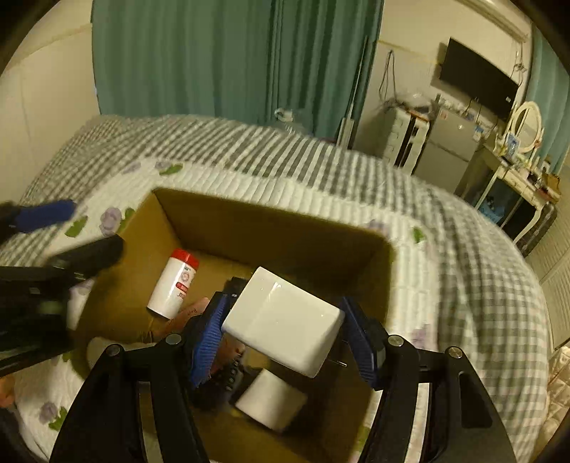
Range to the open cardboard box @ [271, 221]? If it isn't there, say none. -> Roughly 17.7cm.
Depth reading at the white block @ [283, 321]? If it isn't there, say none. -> 10.0cm from the camera.
